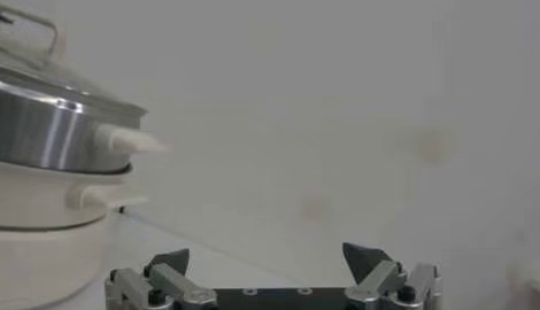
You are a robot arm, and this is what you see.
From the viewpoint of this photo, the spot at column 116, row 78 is 77 cm away.
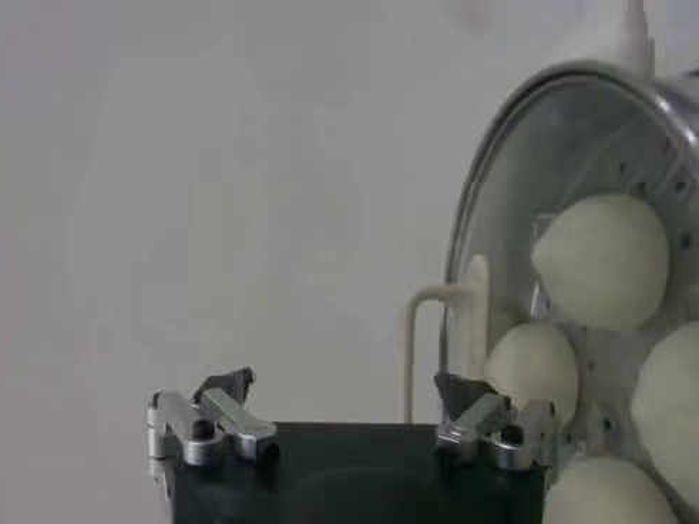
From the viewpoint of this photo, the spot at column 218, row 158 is 56 cm away.
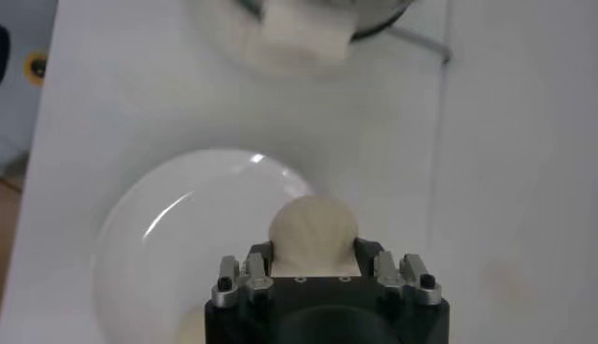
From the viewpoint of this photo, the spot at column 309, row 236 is 21 cm away.
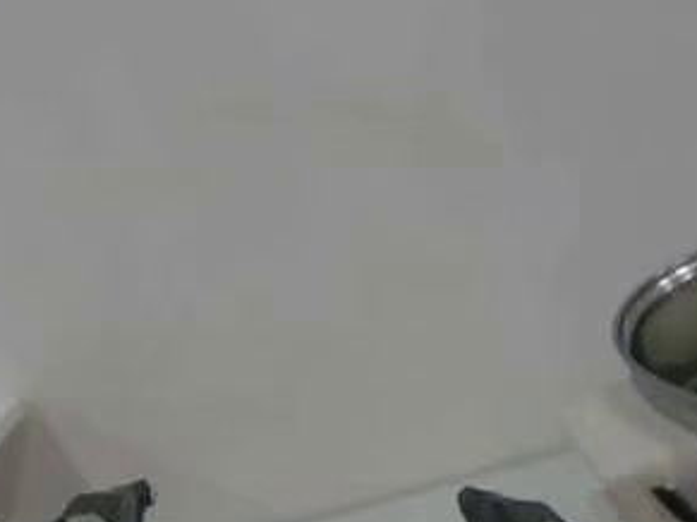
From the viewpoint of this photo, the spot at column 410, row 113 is 70 cm away.
